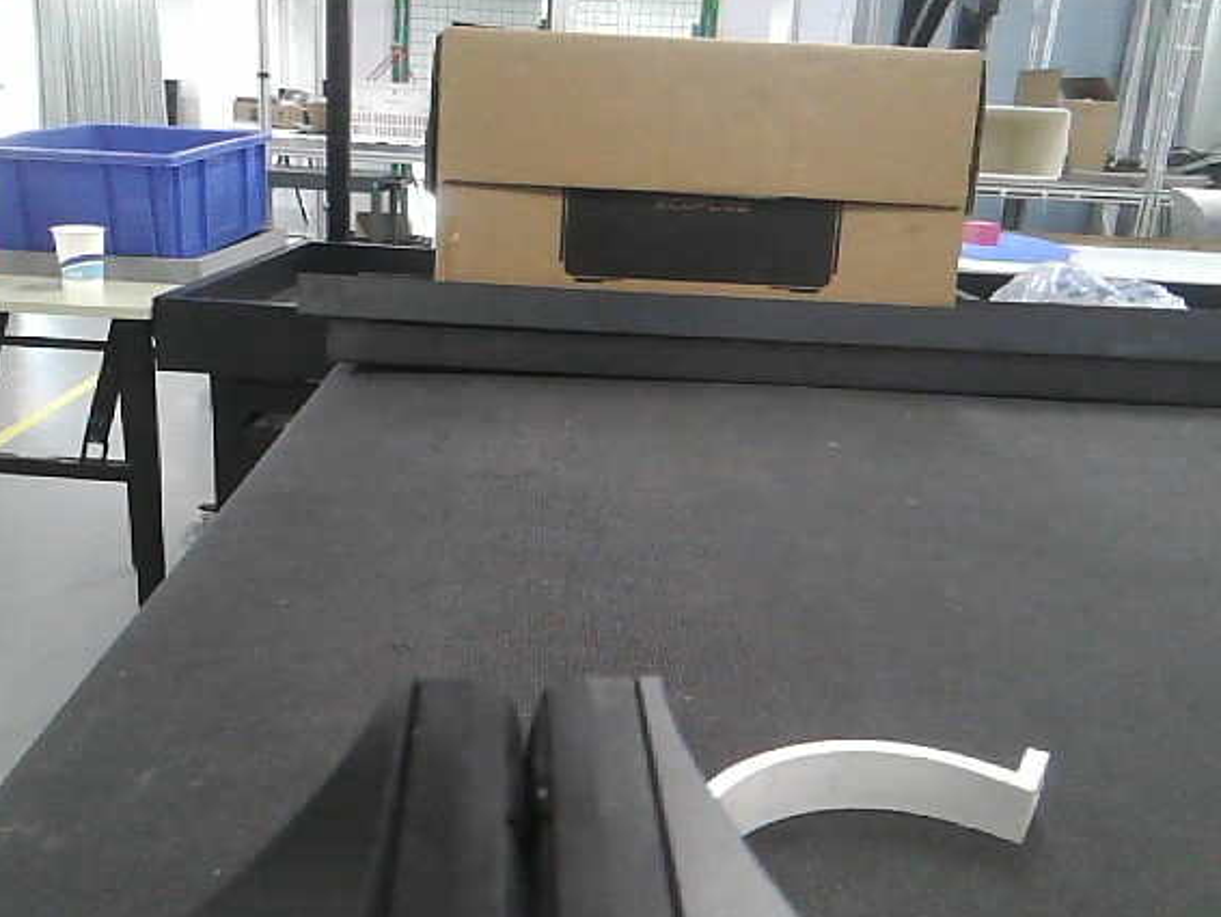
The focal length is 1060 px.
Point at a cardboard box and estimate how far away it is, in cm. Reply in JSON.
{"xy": [704, 169], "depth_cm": 91.4}
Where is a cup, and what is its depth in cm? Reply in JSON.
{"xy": [80, 253], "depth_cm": 142.1}
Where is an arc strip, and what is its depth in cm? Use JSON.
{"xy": [876, 784], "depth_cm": 37.5}
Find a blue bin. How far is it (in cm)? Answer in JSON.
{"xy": [124, 186], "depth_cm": 149.2}
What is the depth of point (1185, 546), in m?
0.62
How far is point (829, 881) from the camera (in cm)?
33.9
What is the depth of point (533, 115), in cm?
90.9
